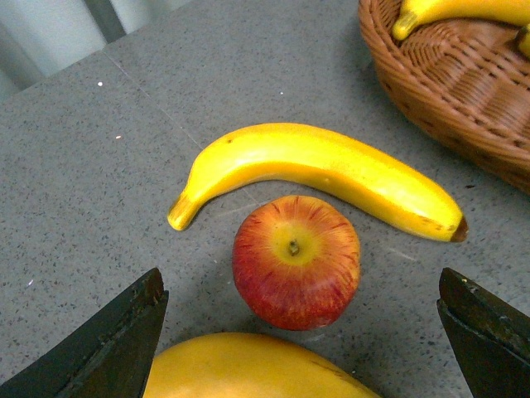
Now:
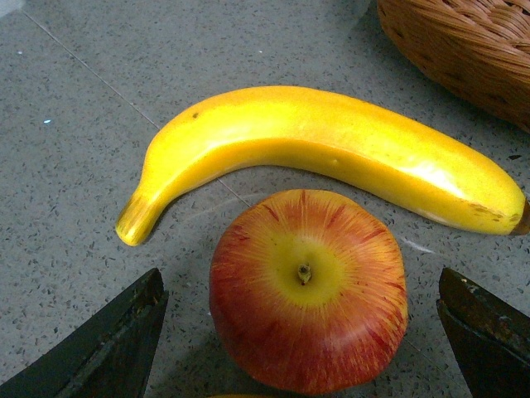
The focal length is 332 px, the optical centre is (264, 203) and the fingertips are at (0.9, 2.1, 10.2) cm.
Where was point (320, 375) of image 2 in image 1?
[296, 304]
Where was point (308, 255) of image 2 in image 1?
[296, 236]
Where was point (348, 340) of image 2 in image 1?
[315, 285]
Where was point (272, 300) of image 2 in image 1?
[271, 260]
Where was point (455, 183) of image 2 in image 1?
[410, 200]
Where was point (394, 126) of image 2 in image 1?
[370, 157]
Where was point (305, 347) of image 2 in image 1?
[288, 288]
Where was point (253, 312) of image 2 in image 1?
[259, 265]
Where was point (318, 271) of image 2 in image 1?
[302, 246]
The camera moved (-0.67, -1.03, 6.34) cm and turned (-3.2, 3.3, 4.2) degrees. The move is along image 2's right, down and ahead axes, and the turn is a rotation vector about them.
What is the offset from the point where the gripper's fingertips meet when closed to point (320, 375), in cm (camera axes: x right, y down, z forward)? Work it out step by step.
Match in image 1: (296, 304)
Lens distortion: small
Corrected for the turn = (296, 304) rotated by (3.2, -3.3, -4.2) degrees = (283, 282)
Parallax in y = 282 − 375 = -93 px
Pixels from centre = 282 − 203 = 79 px
Depth = (focal length × move down − pixels from centre × move ahead) / parallax = (332 × (-1.03) − 79 × 6.34) / (-93) = (-341.96 − 500.86) / (-93) = -842.82 / (-93) = 9.1 cm
Right of the camera = (x − centre x) × depth / focal length = (320 − 264) × 9.1 / 332 = 1.5 cm
Down from the camera = (y − centre y) × depth / focal length = (375 − 203) × 9.1 / 332 = 4.7 cm
Offset = (right, down, depth) − fingertips = (1.5, 4.7, 9.1) − (0.9, 2.1, 10.2) = (0.6, 2.6, -1.1) cm
Between the fingers? maybe
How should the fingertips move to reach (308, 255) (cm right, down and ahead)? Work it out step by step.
Match in image 1: (296, 236)
Lens distortion: small
Corrected for the turn = (296, 236) rotated by (3.2, -3.3, -4.2) degrees = (278, 216)
Parallax in y = 216 − 255 = -39 px
Pixels from centre = 216 − 203 = 13 px
Depth = (focal length × move down − pixels from centre × move ahead) / parallax = (332 × (-1.03) − 13 × 6.34) / (-39) = (-341.96 − 82.42) / (-39) = -424.38 / (-39) = 10.9 cm
Right of the camera = (x − centre x) × depth / focal length = (308 − 264) × 10.9 / 332 = 1.4 cm
Down from the camera = (y − centre y) × depth / focal length = (255 − 203) × 10.9 / 332 = 1.7 cm
Offset = (right, down, depth) − fingertips = (1.4, 1.7, 10.9) − (0.9, 2.1, 10.2) = (0.5, -0.4, 0.7) cm
Between the fingers? maybe
